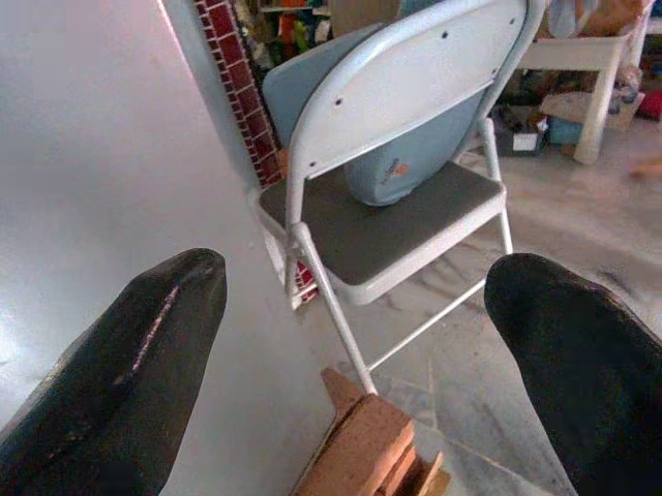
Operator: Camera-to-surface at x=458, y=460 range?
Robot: It's 0.787 m away.
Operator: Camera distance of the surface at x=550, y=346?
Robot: Close to 0.078 m.
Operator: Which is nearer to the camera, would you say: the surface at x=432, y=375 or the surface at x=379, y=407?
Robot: the surface at x=379, y=407
